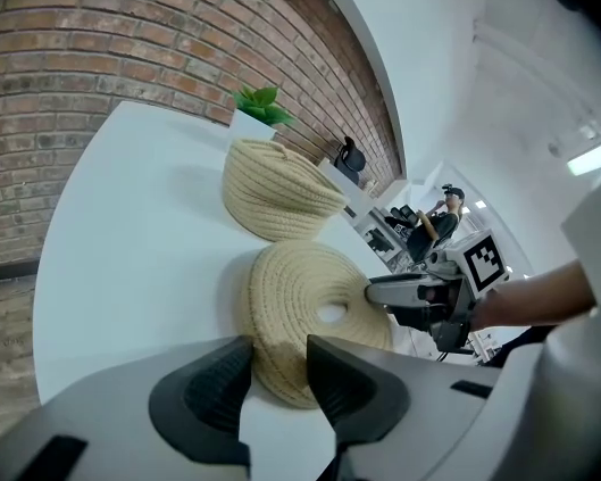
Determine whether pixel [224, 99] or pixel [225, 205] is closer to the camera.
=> pixel [225, 205]
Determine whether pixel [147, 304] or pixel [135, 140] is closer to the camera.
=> pixel [147, 304]
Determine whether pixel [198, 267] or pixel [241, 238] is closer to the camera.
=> pixel [198, 267]
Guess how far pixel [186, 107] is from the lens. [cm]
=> 44
